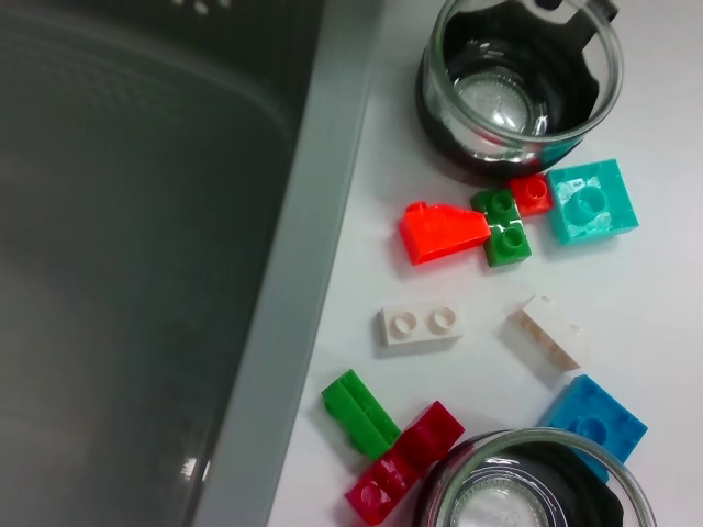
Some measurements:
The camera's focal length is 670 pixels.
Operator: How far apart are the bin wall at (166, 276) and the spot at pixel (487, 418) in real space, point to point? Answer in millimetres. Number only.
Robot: 139
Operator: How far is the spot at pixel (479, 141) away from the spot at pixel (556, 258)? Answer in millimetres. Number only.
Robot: 67
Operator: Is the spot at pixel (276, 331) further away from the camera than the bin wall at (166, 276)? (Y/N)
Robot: N
